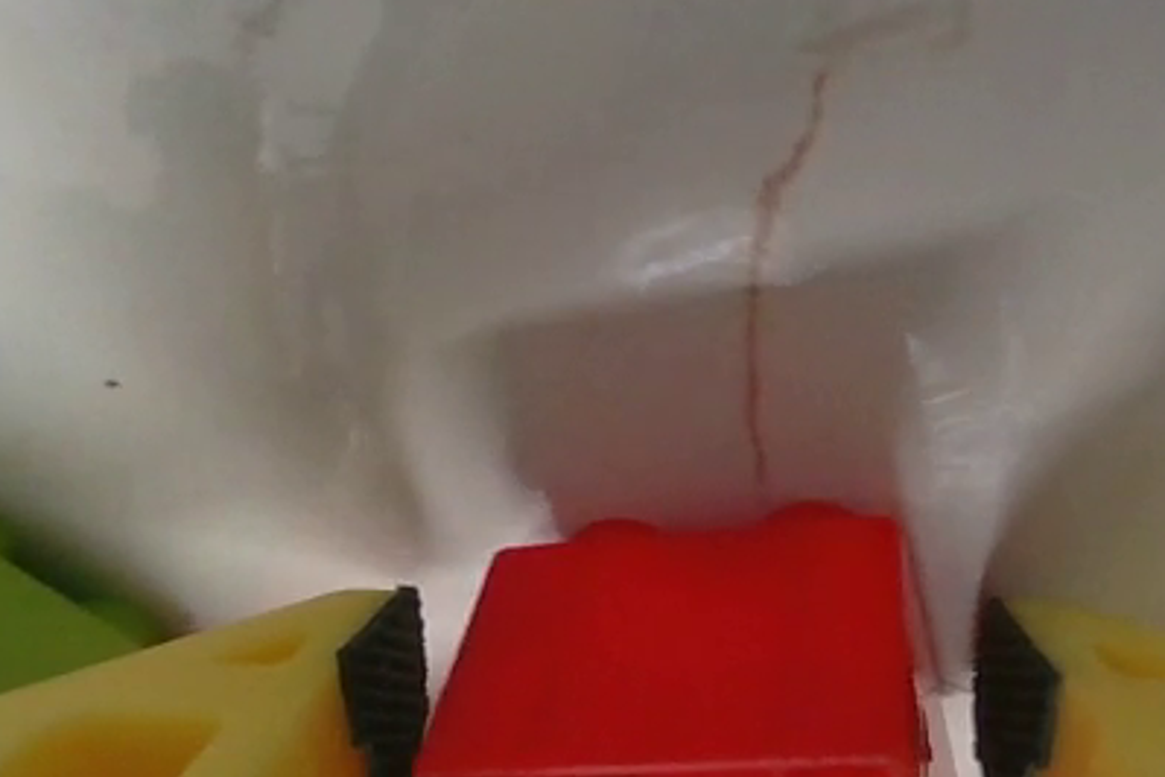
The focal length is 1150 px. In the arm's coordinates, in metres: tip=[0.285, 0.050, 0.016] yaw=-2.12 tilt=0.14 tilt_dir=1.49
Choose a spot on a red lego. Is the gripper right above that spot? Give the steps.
Red lego: pixel (678, 620)
Spot straight below the gripper: (702, 650)
Error right in the image ~ -0.001 m
Error up in the image ~ 0.015 m
Image right, in the arm's axes = (cos(yaw), sin(yaw)) = (cos(-2.12), sin(-2.12)) = (-0.522, -0.853)
Image up, in the arm's axes = (-sin(yaw), cos(yaw)) = (0.853, -0.522)
Move = error right * image right + error up * image up = -0.001 * (-0.522, -0.853) + 0.015 * (0.853, -0.522) = (0.013, -0.007) m
Goal = tip + move = (0.285, 0.050) + (0.013, -0.007) = (0.298, 0.043) m
Distance to move = sqrt(0.013**2 + (-0.007)**2) = 0.015 m
Lined up (within 0.02 m)? 0.015 < 0.02, so yes
